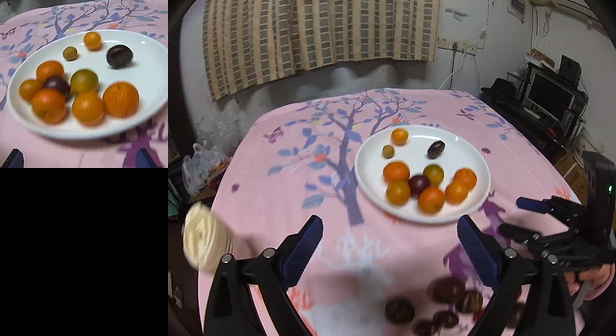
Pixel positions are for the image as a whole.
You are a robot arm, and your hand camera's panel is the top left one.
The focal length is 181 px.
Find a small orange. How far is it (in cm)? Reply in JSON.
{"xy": [92, 40], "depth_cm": 31.9}
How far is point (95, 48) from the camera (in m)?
0.327
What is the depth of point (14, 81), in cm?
28.0
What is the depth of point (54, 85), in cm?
23.2
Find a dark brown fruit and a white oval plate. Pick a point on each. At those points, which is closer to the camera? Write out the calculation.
Dark brown fruit: at (119, 55), depth ≈ 26.8 cm
White oval plate: at (164, 68), depth ≈ 24.0 cm
Depths: 24.0 < 26.8
Closer: white oval plate
